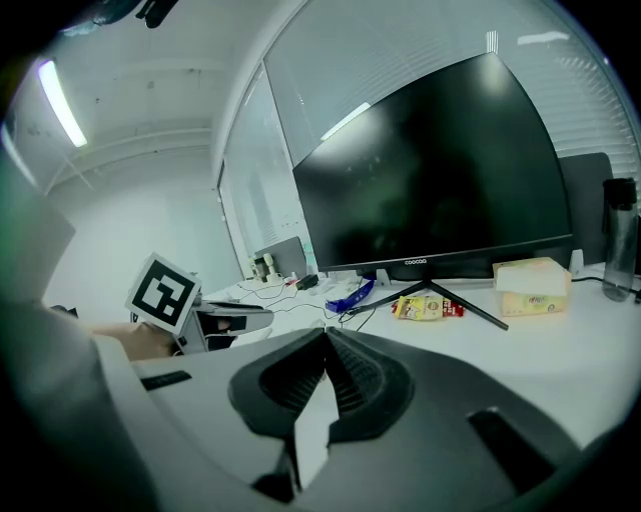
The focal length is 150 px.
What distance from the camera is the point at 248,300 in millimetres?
749

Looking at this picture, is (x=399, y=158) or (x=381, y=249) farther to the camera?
(x=381, y=249)

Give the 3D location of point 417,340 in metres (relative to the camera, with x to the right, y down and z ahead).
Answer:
(0.157, 0.143, 0.210)

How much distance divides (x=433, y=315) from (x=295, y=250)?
0.676m

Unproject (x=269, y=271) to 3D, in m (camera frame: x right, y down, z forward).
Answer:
(-0.385, 0.119, 1.056)

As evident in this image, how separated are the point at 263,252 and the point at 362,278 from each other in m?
0.865

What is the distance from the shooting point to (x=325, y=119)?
19.25 inches

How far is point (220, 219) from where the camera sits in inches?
87.25

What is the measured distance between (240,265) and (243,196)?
1338 millimetres

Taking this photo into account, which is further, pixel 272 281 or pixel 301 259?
pixel 272 281

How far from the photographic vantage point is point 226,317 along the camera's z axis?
16.1 cm

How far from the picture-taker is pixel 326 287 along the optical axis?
580mm

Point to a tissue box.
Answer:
(531, 284)

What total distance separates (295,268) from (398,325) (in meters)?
0.662

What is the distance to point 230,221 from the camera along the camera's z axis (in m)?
2.043

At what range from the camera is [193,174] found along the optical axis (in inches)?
77.66

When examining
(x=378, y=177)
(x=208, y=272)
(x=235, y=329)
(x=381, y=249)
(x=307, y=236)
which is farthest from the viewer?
(x=208, y=272)

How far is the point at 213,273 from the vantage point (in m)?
2.105
